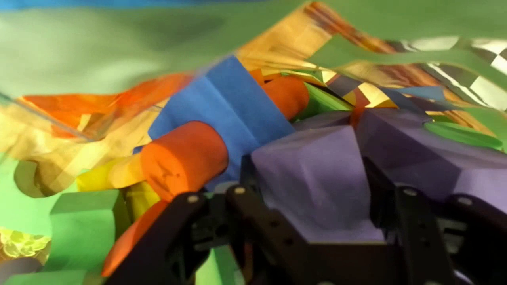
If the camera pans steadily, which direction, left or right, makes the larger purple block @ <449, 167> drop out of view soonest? left
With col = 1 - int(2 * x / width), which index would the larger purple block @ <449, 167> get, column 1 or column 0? column 0
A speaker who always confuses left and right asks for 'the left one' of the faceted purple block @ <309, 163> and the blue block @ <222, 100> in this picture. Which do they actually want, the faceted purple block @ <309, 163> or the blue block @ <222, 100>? the faceted purple block
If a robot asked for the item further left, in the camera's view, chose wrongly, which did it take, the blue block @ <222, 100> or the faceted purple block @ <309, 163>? the faceted purple block
